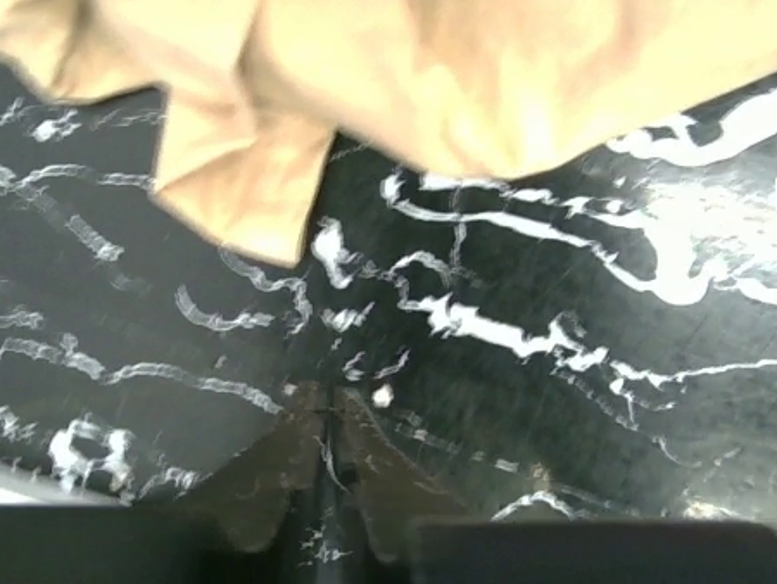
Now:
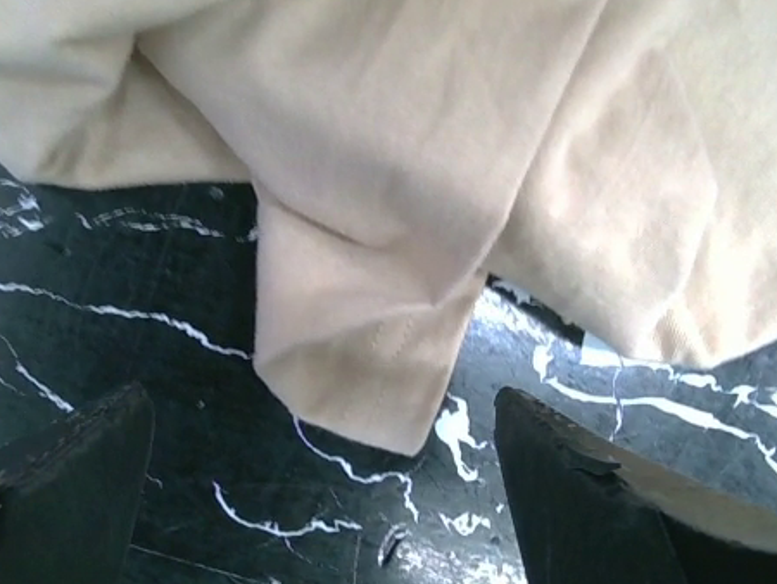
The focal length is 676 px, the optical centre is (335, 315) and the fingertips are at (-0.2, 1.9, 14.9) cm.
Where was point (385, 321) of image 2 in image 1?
[239, 162]
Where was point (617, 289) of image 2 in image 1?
[374, 114]
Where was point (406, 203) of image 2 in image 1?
[195, 70]
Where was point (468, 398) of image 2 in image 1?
[340, 220]
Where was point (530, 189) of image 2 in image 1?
[264, 43]
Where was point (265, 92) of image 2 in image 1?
[120, 15]
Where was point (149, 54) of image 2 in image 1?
[88, 10]
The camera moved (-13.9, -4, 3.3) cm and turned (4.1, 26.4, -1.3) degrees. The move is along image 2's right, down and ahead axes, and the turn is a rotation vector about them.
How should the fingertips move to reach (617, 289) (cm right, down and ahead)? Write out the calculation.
Match in image 1: (374, 114)
Lens distortion: small
Corrected for the turn = (374, 114) rotated by (-4.1, -26.4, 1.3) degrees = (54, 149)
Disparity in x = 54 - 617 = -563 px
Pixels from centre = 54 - 335 = -281 px
Depth = (focal length * move right - pixels from centre * move ahead) / disparity = (676 * (-13.9) - (-281) * 3.3) / (-563) = (-9396.4 - (-927.3)) / (-563) = -8469.1 / (-563) = 15.0 cm
Right of the camera = (x - centre x) * depth / focal length = (617 - 335) * 15.0 / 676 = 6.3 cm
Down from the camera = (y - centre y) * depth / focal length = (289 - 315) * 15.0 / 676 = -0.6 cm
From the fingertips = (right, down, depth) - fingertips = (6.3, -0.6, 15.0) - (-0.2, 1.9, 14.9) = (6.5, -2.5, 0.1) cm
Is that point where the fingertips would close? no
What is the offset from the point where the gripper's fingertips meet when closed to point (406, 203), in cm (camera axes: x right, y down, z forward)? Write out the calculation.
Match in image 1: (195, 70)
Lens distortion: small
Corrected for the turn = (195, 70) rotated by (-4.1, -26.4, 1.3) degrees = (-178, 66)
Disparity in x = -178 - 406 = -584 px
Pixels from centre = -178 - 335 = -513 px
Depth = (focal length * move right - pixels from centre * move ahead) / disparity = (676 * (-13.9) - (-513) * 3.3) / (-584) = (-9396.4 - (-1692.9)) / (-584) = -7703.5 / (-584) = 13.2 cm
Right of the camera = (x - centre x) * depth / focal length = (406 - 335) * 13.2 / 676 = 1.4 cm
Down from the camera = (y - centre y) * depth / focal length = (203 - 315) * 13.2 / 676 = -2.2 cm
From the fingertips = (right, down, depth) - fingertips = (1.4, -2.2, 13.2) - (-0.2, 1.9, 14.9) = (1.6, -4.1, -1.7) cm
Is that point where the fingertips would close? no
